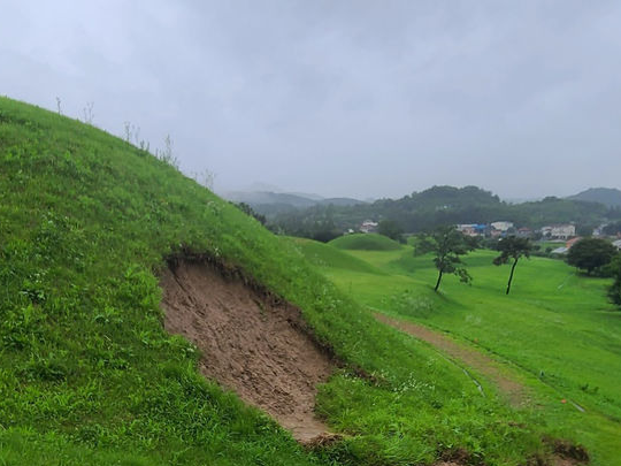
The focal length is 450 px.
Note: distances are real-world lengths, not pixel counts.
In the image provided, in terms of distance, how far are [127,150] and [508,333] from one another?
24606 millimetres

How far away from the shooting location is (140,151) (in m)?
18.9

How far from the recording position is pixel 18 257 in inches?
337

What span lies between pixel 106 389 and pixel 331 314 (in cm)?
816

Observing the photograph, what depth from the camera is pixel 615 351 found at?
28.3m

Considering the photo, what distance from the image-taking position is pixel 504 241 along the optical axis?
188 feet

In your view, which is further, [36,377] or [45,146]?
[45,146]

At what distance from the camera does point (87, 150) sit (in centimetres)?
1464

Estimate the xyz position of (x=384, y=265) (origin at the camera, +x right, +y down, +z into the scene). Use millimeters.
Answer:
(12289, 5401, 73936)

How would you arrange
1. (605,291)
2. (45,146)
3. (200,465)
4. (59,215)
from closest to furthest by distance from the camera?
(200,465) < (59,215) < (45,146) < (605,291)

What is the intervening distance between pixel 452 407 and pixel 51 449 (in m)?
9.83

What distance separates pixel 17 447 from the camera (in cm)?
493

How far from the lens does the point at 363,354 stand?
1280 cm

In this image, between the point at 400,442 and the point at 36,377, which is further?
the point at 400,442

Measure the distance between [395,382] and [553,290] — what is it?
56.8 metres

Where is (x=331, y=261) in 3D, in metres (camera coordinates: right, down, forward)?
(2.48, 3.39, 51.96)

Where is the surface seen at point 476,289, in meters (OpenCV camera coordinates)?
(20.03, 6.84, 53.65)

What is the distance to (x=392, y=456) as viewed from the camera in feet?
24.8

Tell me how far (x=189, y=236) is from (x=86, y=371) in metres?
6.24

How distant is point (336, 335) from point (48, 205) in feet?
26.7

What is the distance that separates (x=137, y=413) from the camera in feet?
21.8

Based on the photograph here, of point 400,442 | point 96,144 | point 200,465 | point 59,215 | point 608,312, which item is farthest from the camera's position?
point 608,312

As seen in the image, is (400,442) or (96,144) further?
(96,144)
